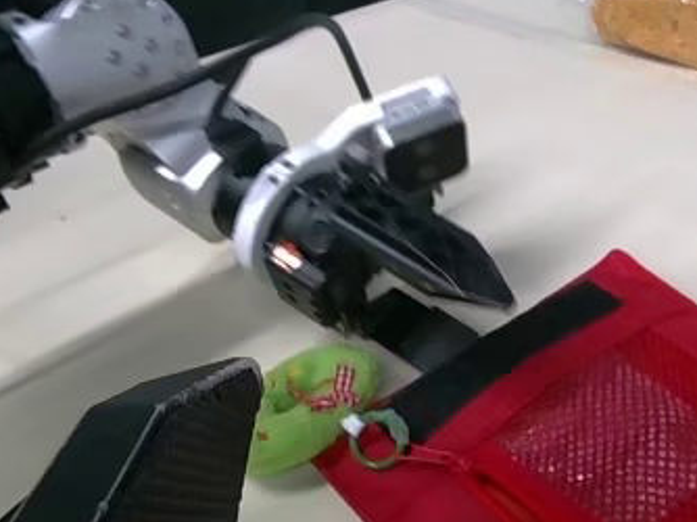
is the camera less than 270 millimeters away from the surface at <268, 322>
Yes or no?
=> No
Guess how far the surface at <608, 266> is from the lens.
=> Approximately 392 millimeters.
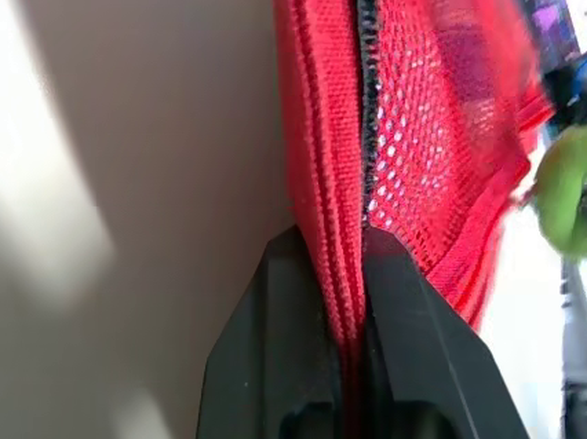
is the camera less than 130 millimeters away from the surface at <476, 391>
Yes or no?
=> Yes
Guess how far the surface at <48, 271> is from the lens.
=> Approximately 74 millimeters.
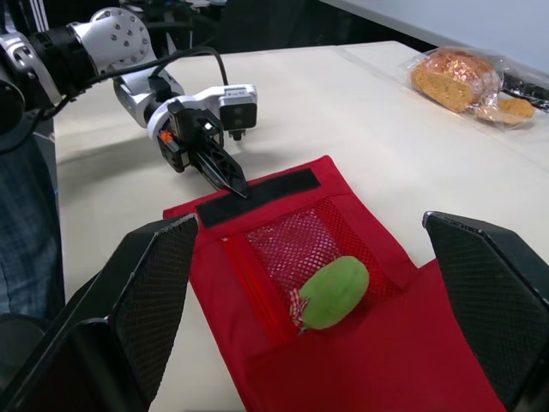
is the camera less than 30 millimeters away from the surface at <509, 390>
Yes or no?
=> No
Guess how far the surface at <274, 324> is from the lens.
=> Approximately 249 millimeters.
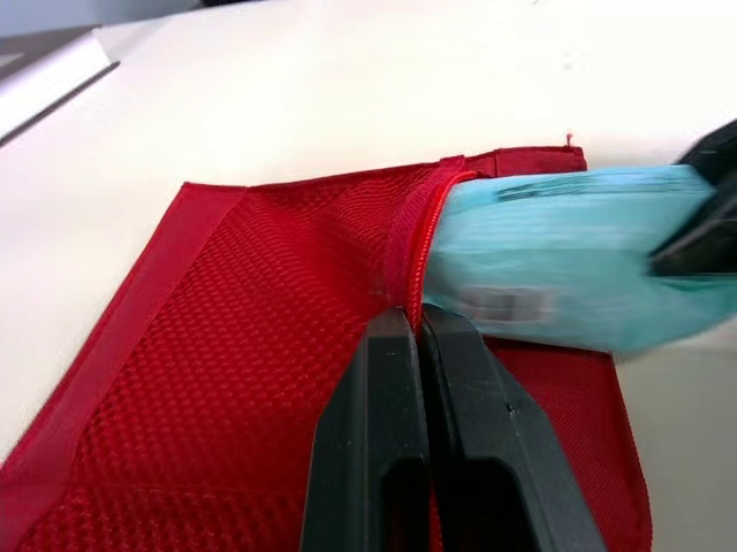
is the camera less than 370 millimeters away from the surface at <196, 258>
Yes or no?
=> Yes
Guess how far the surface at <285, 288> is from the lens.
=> Approximately 144 millimeters.
